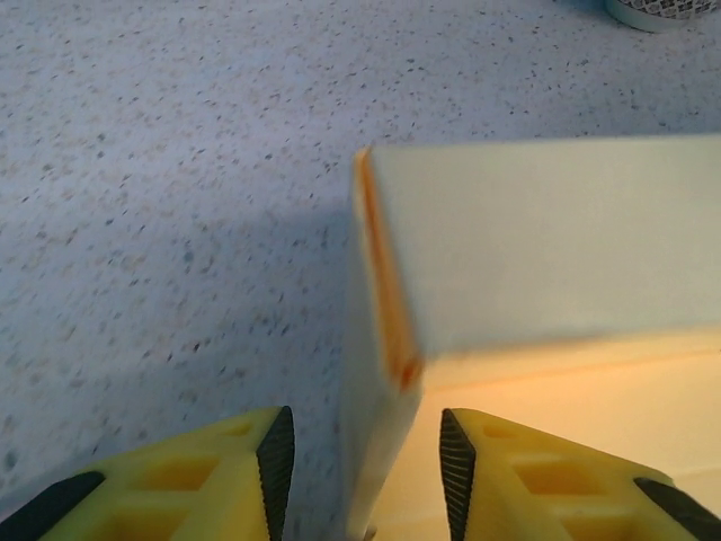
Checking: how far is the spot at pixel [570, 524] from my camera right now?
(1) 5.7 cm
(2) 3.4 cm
1
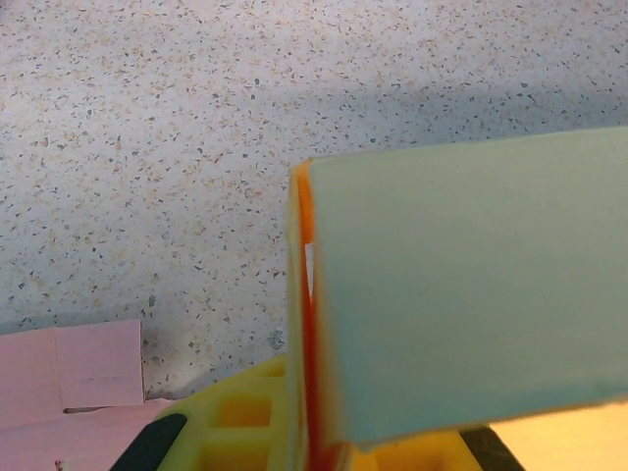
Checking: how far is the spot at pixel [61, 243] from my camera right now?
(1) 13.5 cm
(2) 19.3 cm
2
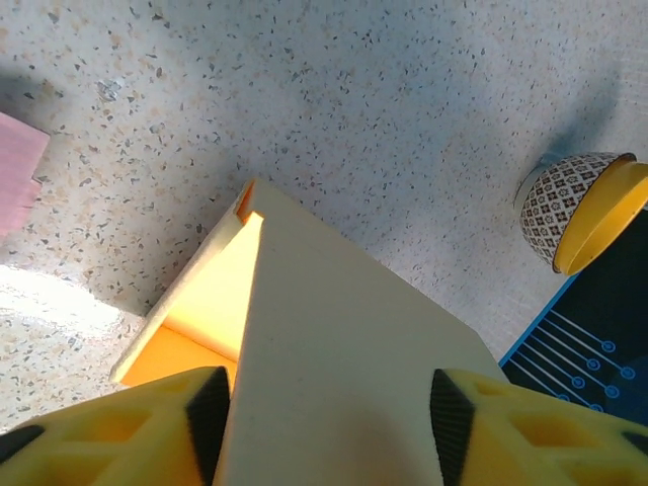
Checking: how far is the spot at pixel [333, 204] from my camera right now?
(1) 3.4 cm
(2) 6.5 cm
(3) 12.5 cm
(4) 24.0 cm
4
